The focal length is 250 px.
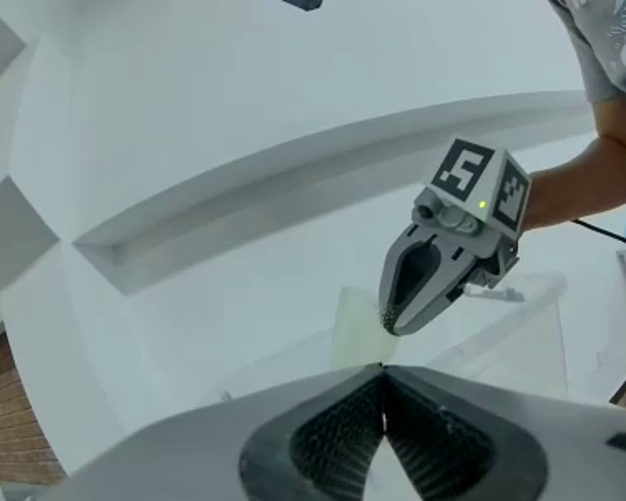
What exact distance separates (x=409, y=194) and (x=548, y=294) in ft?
1.210

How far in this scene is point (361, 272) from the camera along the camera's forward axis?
1.765 ft

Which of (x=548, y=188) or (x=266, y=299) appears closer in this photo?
(x=548, y=188)

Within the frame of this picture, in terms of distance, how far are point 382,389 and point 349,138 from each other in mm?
478

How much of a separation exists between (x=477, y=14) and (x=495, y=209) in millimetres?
651

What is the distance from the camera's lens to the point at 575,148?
0.483 meters

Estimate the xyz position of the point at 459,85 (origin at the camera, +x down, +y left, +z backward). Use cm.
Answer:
(-35.4, -28.7, -40.2)

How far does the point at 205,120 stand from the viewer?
43.7cm

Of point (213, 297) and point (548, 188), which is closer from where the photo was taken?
point (548, 188)

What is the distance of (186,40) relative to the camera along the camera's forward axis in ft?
1.412

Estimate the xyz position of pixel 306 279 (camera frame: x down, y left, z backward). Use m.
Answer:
(0.062, 0.015, -0.546)

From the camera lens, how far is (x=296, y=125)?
42.8cm

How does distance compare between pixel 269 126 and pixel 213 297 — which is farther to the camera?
pixel 213 297

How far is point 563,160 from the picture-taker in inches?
19.23

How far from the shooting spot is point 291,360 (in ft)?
1.824

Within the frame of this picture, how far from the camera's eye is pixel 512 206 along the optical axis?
0.167 meters

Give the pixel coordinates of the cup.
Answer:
(354, 329)
